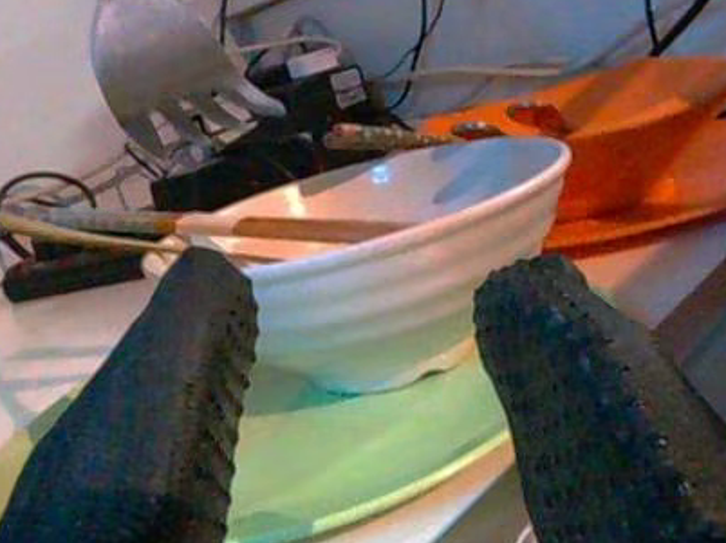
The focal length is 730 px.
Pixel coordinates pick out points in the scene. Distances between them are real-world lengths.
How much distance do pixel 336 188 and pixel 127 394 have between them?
0.287m

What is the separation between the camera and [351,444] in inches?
9.53

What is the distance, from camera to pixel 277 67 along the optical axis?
74.7cm

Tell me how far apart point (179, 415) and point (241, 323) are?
28mm

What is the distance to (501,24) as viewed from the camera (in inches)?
25.15

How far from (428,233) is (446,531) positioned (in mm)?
82

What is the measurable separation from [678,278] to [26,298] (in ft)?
1.737

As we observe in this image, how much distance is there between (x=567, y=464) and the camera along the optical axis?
79 millimetres

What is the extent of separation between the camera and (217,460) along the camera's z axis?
7.5 cm

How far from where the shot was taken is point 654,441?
2.66 inches

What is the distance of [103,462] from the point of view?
63 millimetres

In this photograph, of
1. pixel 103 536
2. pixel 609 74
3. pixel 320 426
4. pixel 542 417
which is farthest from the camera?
pixel 609 74

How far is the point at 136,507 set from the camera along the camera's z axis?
6.1cm

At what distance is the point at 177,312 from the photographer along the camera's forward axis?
84 millimetres

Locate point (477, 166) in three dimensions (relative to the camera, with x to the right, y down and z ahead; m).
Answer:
(0.051, -0.047, 0.327)

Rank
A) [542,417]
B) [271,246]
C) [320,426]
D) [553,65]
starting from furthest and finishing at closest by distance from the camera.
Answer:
[553,65] → [271,246] → [320,426] → [542,417]

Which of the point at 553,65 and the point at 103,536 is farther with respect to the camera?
the point at 553,65

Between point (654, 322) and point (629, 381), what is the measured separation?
233mm

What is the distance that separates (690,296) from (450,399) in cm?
12.2

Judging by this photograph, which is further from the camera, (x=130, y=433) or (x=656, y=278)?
(x=656, y=278)

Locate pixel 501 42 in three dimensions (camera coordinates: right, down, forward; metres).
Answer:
(0.124, -0.207, 0.646)

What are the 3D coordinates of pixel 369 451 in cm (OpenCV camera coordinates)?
(0.2, 5.7, 23.5)

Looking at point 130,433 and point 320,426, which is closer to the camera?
point 130,433
